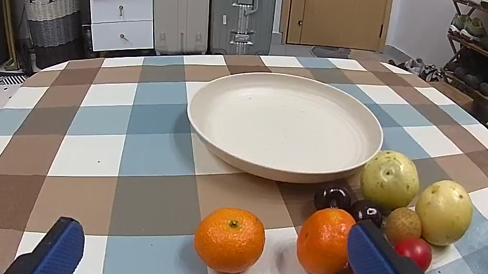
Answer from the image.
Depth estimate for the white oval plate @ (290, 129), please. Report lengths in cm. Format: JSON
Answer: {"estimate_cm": 32.5}
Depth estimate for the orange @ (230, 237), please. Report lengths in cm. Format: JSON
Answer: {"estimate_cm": 16.8}
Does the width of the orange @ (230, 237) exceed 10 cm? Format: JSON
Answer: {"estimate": false}
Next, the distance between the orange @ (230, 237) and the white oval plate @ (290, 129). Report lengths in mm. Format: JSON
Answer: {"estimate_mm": 183}
